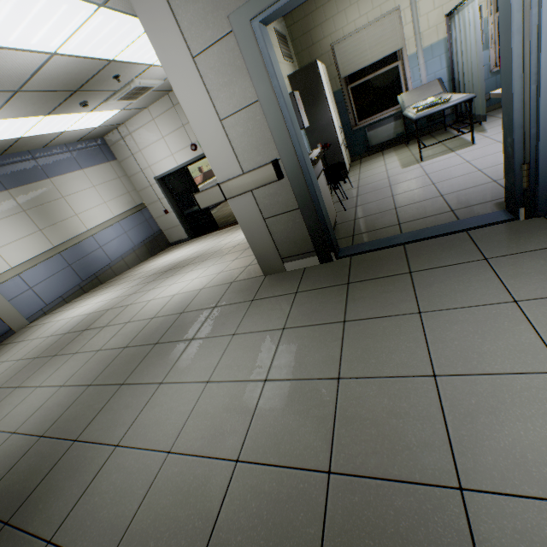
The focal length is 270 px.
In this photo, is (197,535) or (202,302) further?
(202,302)

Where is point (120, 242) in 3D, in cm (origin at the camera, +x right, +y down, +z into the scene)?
(-464, -94, 827)

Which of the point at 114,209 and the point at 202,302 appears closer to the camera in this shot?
the point at 202,302

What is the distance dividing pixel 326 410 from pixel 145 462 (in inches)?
45.3

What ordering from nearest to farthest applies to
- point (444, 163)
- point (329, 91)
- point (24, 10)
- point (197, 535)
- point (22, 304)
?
point (197, 535)
point (24, 10)
point (444, 163)
point (329, 91)
point (22, 304)

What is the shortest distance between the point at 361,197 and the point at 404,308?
2.79 metres

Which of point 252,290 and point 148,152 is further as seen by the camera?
point 148,152

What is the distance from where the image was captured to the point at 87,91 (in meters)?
5.00

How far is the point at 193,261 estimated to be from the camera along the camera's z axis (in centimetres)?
576

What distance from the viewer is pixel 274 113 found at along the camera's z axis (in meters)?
2.28

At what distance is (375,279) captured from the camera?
2.31 m

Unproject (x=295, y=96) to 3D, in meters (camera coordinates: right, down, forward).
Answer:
(0.36, -2.96, 4.56)

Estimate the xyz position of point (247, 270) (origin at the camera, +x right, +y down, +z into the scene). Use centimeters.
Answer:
(-35, -4, 370)

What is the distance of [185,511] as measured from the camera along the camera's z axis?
4.35ft

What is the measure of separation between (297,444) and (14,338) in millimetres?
6646

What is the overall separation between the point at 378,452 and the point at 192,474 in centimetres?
98

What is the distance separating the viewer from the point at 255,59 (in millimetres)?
2117

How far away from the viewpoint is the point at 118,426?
203 cm

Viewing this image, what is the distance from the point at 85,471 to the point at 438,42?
8.15 metres

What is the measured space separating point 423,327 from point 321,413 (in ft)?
2.68

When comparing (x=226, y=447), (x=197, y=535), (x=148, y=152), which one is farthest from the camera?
(x=148, y=152)

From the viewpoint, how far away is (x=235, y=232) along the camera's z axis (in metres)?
7.28

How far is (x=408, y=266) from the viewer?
229 cm
